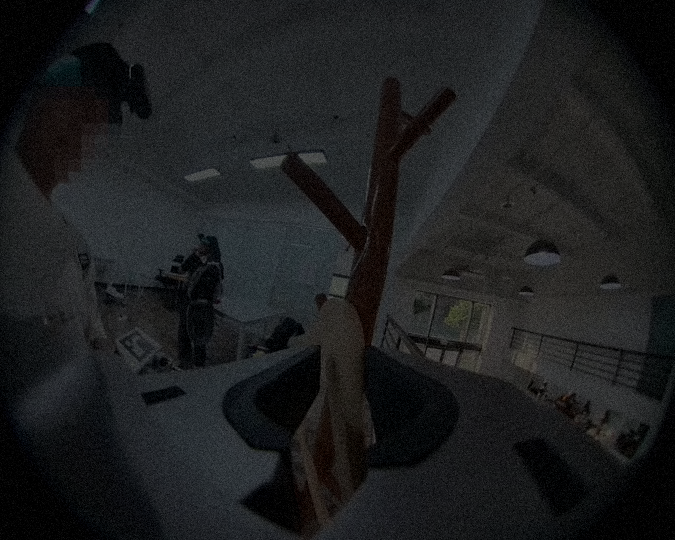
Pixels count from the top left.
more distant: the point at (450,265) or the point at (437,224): the point at (450,265)
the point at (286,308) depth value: 9.7 feet
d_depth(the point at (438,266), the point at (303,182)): 15.6 feet
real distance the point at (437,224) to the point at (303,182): 5.5 feet
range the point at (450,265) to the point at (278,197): 17.9 feet
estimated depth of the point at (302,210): 10.6 feet
